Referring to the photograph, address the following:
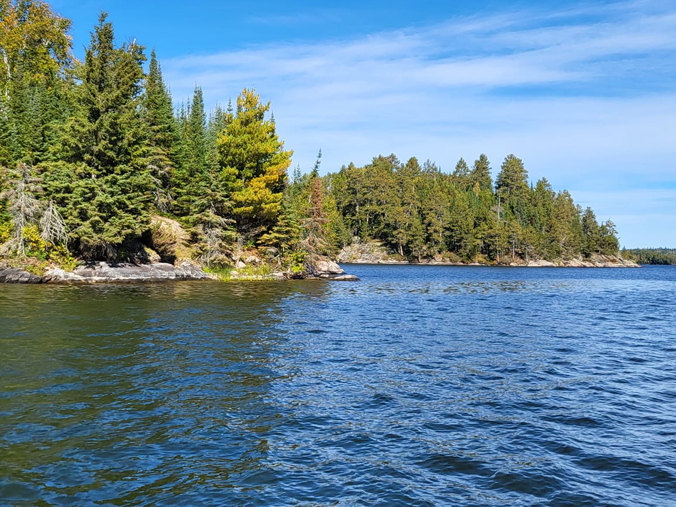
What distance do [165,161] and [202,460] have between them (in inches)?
2123

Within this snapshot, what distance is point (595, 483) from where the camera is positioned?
9972 mm

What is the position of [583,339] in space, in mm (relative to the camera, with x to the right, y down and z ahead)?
(11991, 4233, 27547)

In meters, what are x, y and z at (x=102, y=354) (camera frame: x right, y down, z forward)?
(-8.13, 3.48, 18.35)

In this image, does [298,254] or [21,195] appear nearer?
[21,195]

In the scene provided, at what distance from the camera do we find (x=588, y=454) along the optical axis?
1146 centimetres

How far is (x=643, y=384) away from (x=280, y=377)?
11730 mm

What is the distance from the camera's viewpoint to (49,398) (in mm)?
13040

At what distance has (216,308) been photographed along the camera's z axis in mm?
32633

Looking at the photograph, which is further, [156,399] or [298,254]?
[298,254]

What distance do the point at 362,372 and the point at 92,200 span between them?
38575 mm

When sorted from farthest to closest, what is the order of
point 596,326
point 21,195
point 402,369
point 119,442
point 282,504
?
point 21,195 > point 596,326 > point 402,369 > point 119,442 > point 282,504

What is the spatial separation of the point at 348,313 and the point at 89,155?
3066cm

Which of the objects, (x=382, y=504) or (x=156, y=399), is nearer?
(x=382, y=504)

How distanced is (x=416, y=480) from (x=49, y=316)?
22465 millimetres

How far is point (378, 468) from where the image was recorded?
10.1m

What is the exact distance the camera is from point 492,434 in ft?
40.8

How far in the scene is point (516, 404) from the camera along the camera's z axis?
15.0 meters

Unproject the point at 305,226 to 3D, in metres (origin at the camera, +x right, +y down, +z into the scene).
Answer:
(-4.37, -3.49, 70.94)

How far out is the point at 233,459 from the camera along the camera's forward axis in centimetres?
1021

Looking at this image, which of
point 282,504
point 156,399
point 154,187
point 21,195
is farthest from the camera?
point 154,187

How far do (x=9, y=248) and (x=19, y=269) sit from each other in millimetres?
3111

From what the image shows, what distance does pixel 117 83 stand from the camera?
167 feet
